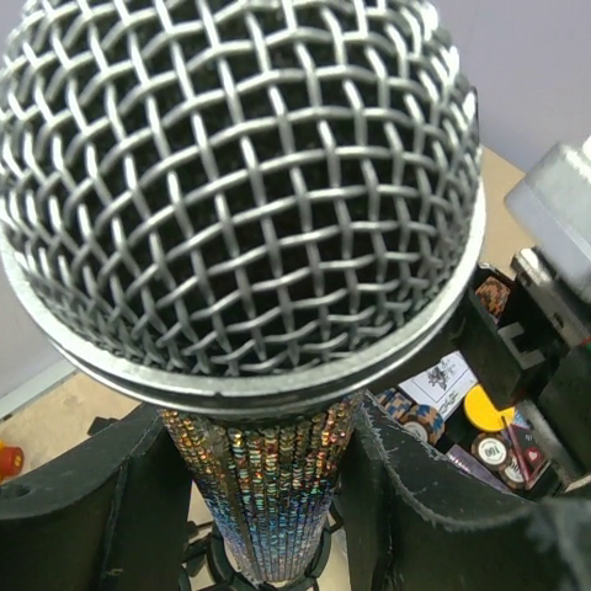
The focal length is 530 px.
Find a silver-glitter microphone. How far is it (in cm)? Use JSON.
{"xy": [235, 144], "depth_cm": 4.8}
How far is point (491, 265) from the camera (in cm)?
65.1
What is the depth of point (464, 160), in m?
0.057
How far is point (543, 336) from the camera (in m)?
0.208
